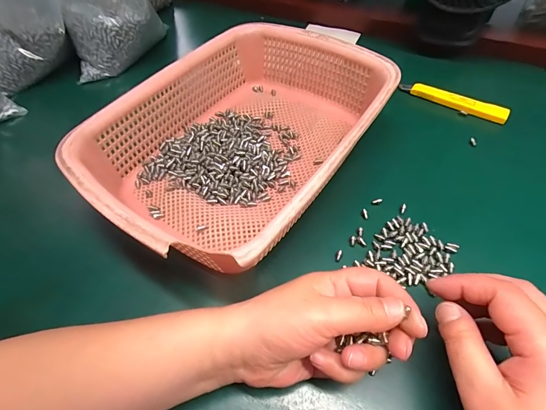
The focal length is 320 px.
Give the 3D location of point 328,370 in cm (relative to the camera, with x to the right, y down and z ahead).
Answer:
(3.4, 10.1, 19.6)

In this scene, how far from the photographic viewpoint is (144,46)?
0.478m

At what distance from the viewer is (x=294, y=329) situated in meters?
0.183

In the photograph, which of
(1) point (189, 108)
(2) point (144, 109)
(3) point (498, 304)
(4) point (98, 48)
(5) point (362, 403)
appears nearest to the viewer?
(3) point (498, 304)

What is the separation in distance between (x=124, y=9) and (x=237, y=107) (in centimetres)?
19.8

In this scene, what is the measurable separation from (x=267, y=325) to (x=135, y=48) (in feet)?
1.456

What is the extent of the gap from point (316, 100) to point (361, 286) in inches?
10.53

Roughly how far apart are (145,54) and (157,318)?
1.433 feet

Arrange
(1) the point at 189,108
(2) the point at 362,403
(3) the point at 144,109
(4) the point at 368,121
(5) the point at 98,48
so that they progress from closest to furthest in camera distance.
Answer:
(2) the point at 362,403 → (4) the point at 368,121 → (3) the point at 144,109 → (1) the point at 189,108 → (5) the point at 98,48

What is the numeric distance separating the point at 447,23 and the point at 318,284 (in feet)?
1.423

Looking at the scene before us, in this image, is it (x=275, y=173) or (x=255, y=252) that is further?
(x=275, y=173)

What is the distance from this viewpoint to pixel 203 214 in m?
0.307

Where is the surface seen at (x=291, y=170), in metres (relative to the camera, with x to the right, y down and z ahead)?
(0.020, -0.037, 0.344)

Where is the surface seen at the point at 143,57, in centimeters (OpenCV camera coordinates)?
(-19.9, -22.7, 49.5)

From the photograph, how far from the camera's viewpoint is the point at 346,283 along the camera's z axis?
0.215 meters

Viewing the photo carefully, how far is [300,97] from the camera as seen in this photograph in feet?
1.355

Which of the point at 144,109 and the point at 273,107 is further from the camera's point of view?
the point at 273,107

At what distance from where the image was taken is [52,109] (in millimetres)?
462

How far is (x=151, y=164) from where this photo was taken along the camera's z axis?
34.8 cm

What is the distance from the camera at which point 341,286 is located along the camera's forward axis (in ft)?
0.701

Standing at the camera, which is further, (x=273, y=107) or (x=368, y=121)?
(x=273, y=107)

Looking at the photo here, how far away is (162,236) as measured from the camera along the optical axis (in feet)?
0.710

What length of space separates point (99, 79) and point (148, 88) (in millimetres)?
189
